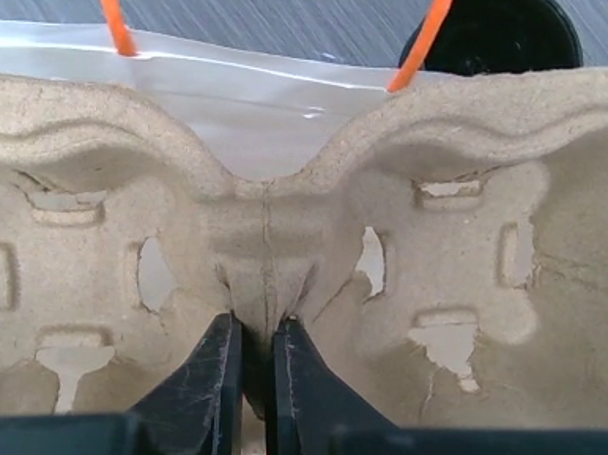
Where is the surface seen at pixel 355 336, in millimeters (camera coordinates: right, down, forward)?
(14, 30, 170)

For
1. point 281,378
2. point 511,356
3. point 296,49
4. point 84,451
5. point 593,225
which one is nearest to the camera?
point 84,451

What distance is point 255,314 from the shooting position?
133mm

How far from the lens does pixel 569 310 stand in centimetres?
17.0

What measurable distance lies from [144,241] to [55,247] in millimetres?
23

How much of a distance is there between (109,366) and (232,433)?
3.30 inches

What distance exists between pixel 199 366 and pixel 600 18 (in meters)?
0.483

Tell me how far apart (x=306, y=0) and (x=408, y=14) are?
75mm

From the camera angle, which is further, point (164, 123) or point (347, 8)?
point (347, 8)

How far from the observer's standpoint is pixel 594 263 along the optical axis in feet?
0.526

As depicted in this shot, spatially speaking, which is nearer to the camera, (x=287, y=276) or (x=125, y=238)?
(x=287, y=276)

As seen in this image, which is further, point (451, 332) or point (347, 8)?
point (347, 8)

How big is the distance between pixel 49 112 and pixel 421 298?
4.22 inches

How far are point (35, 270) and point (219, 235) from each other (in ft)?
0.201

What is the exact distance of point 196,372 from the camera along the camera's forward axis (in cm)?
10.2

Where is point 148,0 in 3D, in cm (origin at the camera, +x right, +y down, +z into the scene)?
(-10.9, -15.8, 43.2)

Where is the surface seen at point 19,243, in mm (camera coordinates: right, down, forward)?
(-75, 4, 158)

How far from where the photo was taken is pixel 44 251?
0.519 feet

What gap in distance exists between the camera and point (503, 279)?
174mm

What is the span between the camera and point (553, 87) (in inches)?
5.07

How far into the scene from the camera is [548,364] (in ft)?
0.570

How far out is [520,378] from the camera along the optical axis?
176mm

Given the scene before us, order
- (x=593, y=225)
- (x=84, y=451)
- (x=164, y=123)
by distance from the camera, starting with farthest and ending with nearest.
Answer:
1. (x=593, y=225)
2. (x=164, y=123)
3. (x=84, y=451)
